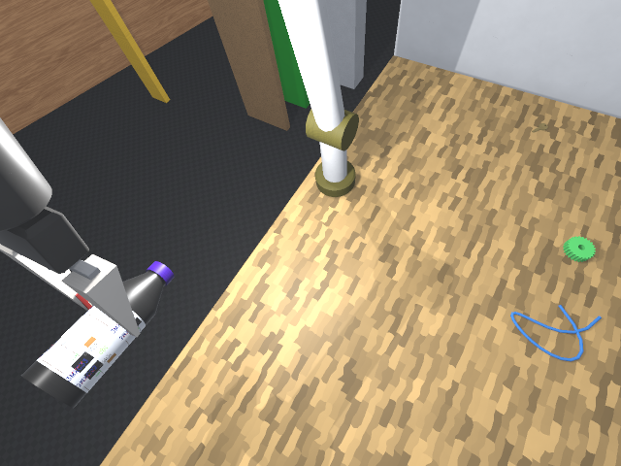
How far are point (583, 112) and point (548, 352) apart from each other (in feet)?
2.013

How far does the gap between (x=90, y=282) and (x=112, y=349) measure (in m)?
0.114

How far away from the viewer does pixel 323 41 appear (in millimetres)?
428

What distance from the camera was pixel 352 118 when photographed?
60.4cm

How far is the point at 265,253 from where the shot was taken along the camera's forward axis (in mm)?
731

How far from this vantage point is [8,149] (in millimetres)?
201

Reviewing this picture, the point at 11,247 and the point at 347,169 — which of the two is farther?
the point at 347,169

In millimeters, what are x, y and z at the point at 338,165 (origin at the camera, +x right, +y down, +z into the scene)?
(59, -143, 702)

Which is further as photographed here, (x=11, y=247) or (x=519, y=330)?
(x=519, y=330)

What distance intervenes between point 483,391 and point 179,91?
2.245 m

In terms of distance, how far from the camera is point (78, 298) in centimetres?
34.0

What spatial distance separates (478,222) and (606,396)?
0.360m

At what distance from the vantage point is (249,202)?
5.500ft

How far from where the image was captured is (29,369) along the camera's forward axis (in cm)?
30.1

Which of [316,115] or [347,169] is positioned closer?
[316,115]

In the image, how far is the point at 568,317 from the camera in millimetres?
606

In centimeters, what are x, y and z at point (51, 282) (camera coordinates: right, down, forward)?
(-24.3, 4.7, 31.0)
